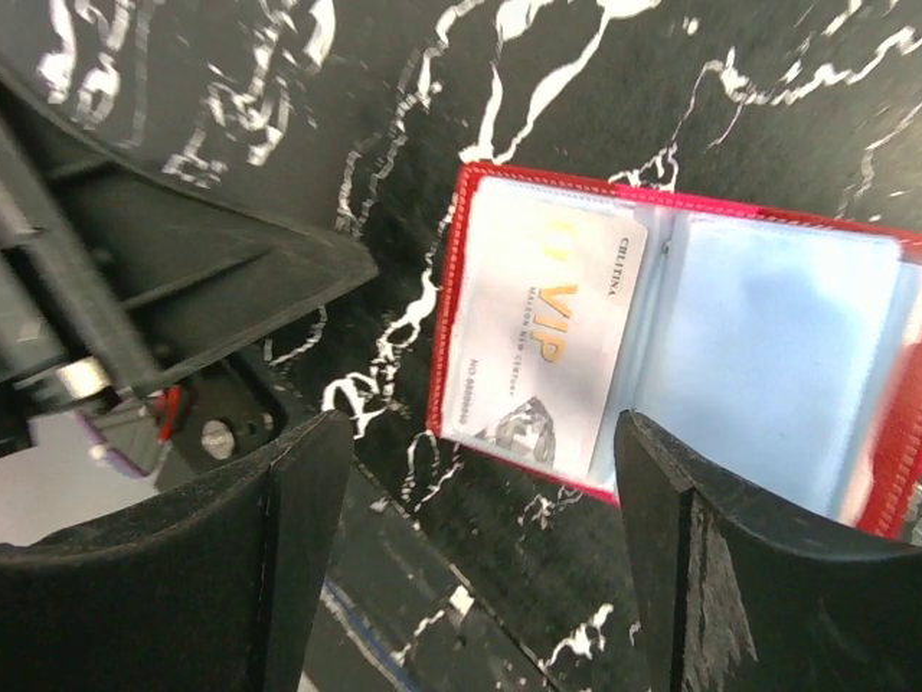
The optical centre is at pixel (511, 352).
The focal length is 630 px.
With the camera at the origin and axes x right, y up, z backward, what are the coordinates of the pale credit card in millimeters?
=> (14, 31, -203)
